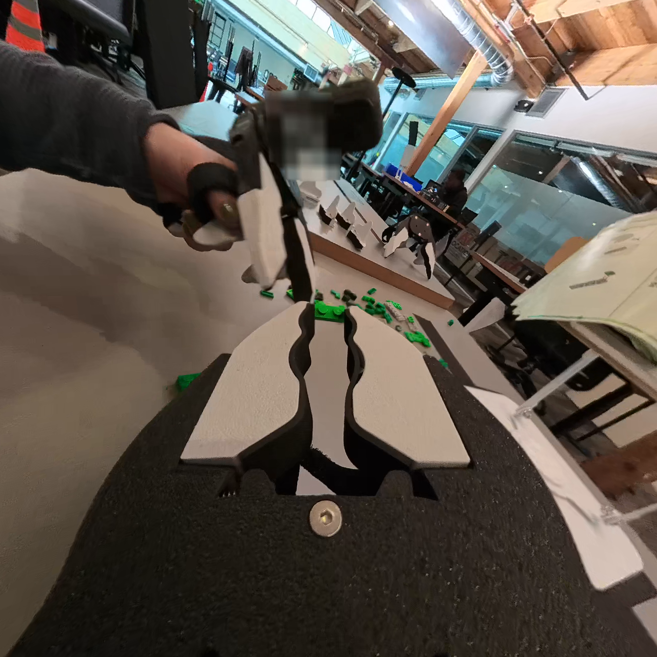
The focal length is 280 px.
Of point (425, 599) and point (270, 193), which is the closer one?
point (425, 599)

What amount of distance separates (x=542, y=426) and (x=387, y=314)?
317 millimetres

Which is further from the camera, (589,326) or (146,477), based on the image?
(589,326)

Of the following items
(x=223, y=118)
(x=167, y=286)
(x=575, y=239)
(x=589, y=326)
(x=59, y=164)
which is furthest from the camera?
(x=575, y=239)

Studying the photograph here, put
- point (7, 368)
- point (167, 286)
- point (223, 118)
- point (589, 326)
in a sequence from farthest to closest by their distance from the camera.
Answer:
point (223, 118), point (589, 326), point (167, 286), point (7, 368)

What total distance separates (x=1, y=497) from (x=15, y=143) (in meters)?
0.226

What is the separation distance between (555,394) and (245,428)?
12.821 feet

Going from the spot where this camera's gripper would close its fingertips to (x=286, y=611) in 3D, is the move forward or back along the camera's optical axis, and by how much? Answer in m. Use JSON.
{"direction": "back", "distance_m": 0.104}

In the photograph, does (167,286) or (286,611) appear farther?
(167,286)

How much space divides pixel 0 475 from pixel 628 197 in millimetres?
5417

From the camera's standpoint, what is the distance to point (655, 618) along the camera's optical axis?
259 mm

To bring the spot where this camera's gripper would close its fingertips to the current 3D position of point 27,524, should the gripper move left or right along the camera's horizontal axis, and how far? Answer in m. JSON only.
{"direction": "left", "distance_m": 0.127}

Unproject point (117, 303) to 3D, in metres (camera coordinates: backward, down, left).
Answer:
(-0.221, -0.020, 0.168)

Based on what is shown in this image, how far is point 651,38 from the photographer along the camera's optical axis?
3.206m

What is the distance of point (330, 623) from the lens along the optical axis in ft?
0.127

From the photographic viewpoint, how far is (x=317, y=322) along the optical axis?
1.149ft

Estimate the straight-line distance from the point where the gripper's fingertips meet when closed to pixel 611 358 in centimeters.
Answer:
35.0

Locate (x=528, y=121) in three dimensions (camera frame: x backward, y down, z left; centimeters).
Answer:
(-451.8, -338.5, -327.3)

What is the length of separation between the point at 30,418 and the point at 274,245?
0.509 feet

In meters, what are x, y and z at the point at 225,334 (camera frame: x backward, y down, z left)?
(-0.254, 0.006, 0.095)

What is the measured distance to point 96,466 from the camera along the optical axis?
0.141m

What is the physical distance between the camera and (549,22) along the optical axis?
12.013 ft

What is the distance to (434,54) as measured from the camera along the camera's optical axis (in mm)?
4153

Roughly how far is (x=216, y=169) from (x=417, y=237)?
608mm

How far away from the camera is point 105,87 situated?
0.618ft

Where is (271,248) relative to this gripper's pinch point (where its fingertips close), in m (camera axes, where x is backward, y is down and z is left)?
(-0.011, -0.035, 0.032)

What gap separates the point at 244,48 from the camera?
309.9 cm
